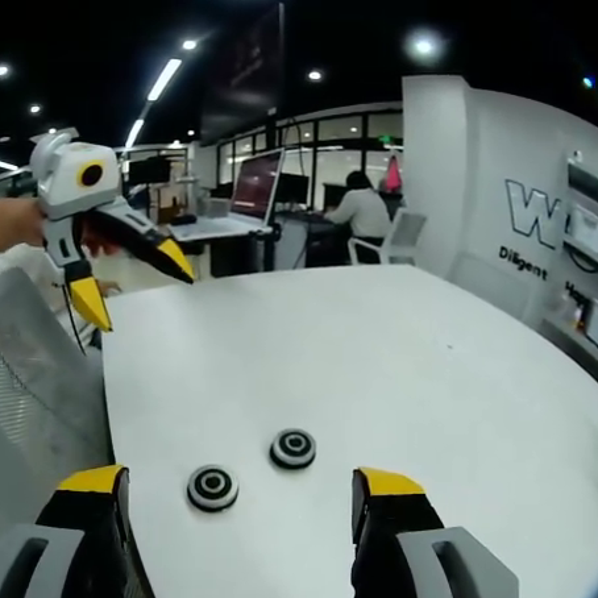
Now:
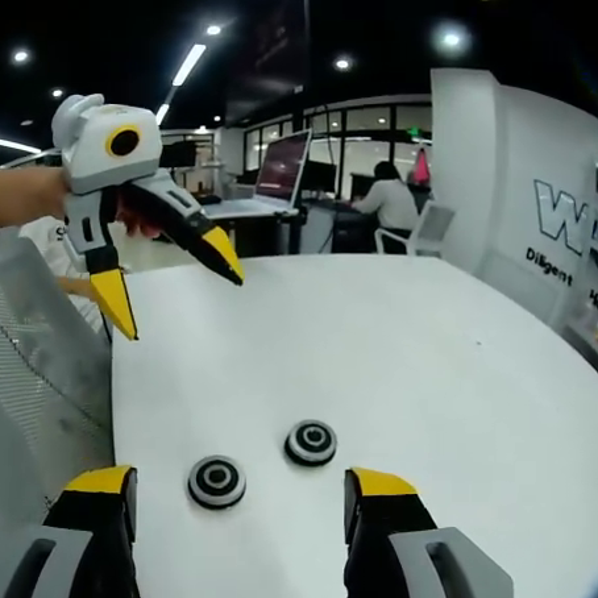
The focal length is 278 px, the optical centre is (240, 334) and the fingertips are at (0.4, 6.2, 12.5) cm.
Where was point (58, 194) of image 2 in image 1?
[36, 221]
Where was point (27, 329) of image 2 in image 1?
[25, 358]
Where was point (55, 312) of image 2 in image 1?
[49, 339]
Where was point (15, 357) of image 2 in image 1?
[16, 386]
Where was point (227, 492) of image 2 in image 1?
[221, 496]
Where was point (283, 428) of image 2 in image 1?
[267, 437]
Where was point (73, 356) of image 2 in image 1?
[68, 380]
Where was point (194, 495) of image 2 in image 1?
[193, 500]
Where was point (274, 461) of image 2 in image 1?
[261, 466]
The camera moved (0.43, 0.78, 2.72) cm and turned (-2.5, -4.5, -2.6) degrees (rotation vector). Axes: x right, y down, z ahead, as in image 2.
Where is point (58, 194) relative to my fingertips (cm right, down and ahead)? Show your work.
In image 1: (36, 221)
Lens distortion: too large to triangulate
Depth ≈ 18.4 cm
Right of the camera ≈ -16.0 cm
Down from the camera ≈ -12.4 cm
Offset = (right, down, depth) - fingertips = (-16.0, -12.4, 18.4) - (0.4, 6.2, 12.5) = (-16.4, -18.6, 5.9) cm
Would closing now pinch that exact spot? no
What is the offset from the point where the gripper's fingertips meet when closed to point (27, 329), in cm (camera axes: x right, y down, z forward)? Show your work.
In image 1: (25, 358)
Lens distortion: too large to triangulate
Depth ≈ 21.6 cm
Right of the camera ≈ -21.1 cm
Down from the camera ≈ -0.4 cm
Offset = (right, down, depth) - fingertips = (-21.1, -0.4, 21.6) - (0.4, 6.2, 12.5) = (-21.5, -6.6, 9.1) cm
Would closing now pinch that exact spot? no
